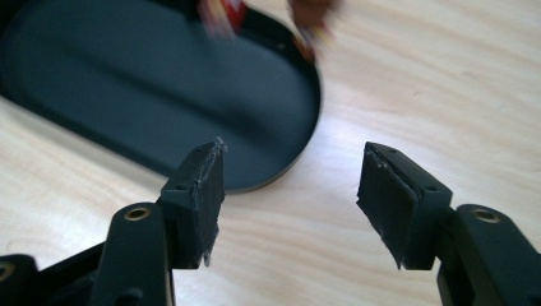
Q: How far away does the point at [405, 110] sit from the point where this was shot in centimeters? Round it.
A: 24 cm.
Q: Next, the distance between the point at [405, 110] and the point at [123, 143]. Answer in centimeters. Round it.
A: 24 cm.
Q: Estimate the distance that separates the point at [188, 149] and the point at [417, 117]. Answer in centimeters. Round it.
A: 20 cm.
